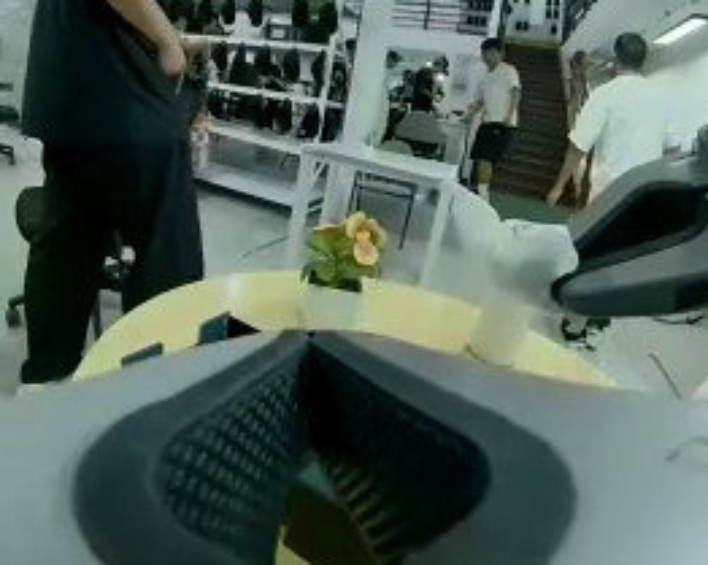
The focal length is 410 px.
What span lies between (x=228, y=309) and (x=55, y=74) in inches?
27.00

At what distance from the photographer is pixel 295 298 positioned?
1.876 ft

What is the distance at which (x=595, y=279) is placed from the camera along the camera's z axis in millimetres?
205

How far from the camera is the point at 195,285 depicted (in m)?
0.55

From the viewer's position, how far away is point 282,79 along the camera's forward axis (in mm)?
2984

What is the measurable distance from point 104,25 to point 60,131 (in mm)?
258

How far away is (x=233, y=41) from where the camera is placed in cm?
288.7

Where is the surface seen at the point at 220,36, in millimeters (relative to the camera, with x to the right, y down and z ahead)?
(-1158, -2085, 2959)

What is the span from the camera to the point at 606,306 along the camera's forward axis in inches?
8.06

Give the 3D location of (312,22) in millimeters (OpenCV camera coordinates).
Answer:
(-293, -1986, 2711)

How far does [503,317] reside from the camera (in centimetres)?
51.0

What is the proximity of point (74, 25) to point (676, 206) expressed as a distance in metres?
1.02

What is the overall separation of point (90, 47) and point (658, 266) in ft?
3.20

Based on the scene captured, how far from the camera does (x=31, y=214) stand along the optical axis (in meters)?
1.15

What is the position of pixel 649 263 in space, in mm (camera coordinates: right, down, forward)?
(146, 0, 190)

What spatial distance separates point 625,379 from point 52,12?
2660mm

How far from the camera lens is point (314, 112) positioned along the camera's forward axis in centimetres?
307.7

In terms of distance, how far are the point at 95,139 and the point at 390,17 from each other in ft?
10.36
